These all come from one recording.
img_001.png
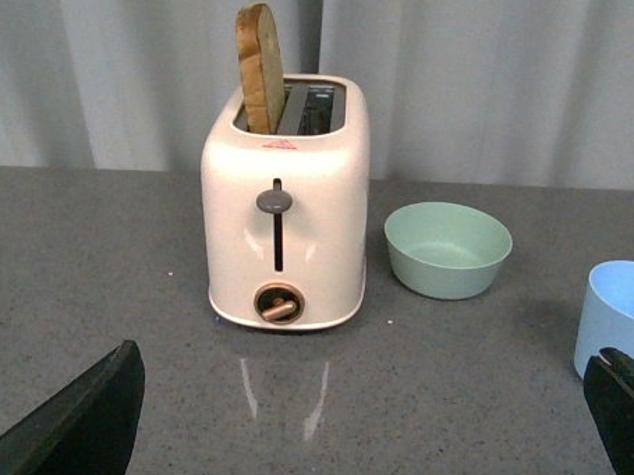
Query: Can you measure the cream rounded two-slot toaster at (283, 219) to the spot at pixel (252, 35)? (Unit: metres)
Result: 0.141 m
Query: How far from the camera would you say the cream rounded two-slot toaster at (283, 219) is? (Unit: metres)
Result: 0.389 m
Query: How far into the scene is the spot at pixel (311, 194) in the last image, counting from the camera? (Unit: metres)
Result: 0.384 m
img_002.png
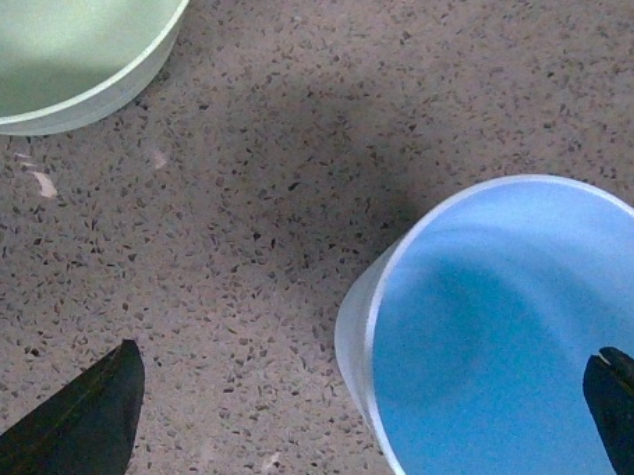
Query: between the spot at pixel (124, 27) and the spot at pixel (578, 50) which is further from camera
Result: the spot at pixel (578, 50)
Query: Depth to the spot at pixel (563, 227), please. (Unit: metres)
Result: 0.135 m
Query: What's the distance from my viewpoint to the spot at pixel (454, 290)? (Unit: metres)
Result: 0.196 m
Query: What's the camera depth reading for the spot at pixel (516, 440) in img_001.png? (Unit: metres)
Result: 0.380 m
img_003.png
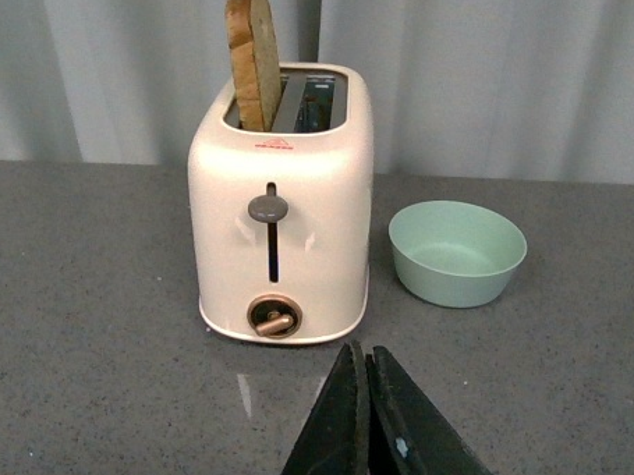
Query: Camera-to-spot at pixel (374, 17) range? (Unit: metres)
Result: 0.590 m
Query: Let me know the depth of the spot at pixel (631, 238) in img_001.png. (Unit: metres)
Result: 0.628 m
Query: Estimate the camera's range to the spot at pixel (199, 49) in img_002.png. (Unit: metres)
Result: 0.196 m
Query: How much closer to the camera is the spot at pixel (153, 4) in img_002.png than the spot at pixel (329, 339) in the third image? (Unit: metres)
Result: 0.234 m
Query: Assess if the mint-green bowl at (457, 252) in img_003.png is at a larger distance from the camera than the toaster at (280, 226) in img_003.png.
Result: yep
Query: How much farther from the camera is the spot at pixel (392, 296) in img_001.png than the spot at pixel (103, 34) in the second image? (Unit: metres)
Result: 0.332 m
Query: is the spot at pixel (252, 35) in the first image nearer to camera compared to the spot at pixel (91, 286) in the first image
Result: yep
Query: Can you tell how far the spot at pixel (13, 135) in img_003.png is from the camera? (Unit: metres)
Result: 0.689 m
